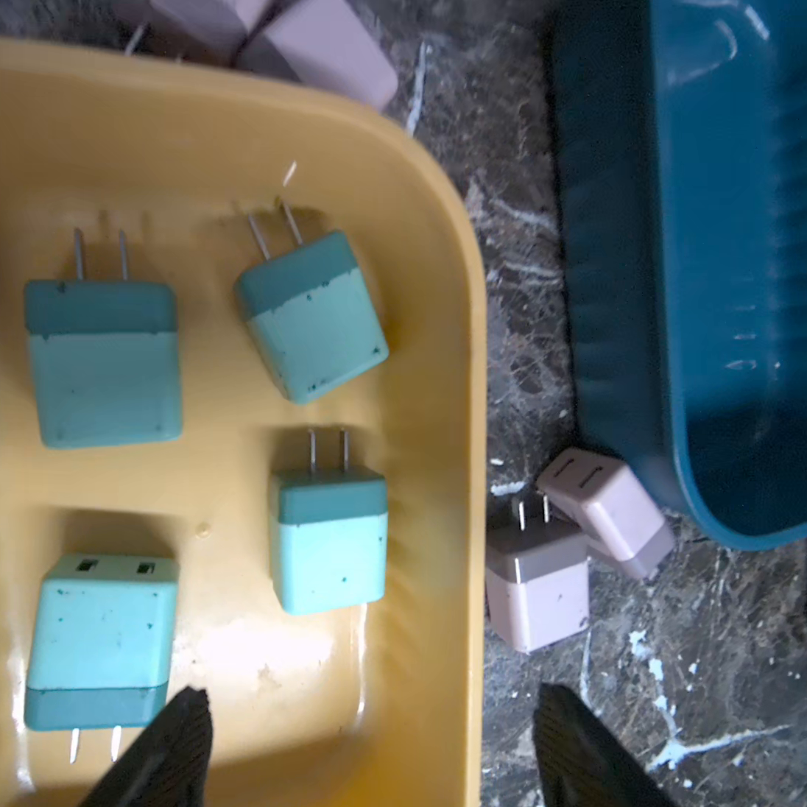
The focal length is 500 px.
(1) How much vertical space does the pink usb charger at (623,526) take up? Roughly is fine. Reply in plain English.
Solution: As it sits, the pink usb charger at (623,526) is 40 mm tall.
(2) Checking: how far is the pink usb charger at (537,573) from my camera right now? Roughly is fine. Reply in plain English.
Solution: The estimated depth of the pink usb charger at (537,573) from the camera is 208 mm.
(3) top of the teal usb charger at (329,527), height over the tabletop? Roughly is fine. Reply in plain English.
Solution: Measured up from the tabletop, the highest point of the teal usb charger at (329,527) is at 27 mm.
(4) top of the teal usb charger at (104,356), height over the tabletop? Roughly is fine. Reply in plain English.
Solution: The top of the teal usb charger at (104,356) is 27 mm above the tabletop.
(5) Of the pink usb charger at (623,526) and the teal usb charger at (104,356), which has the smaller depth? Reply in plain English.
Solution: Between the pink usb charger at (623,526) and the teal usb charger at (104,356), the one closer to the camera is the teal usb charger.
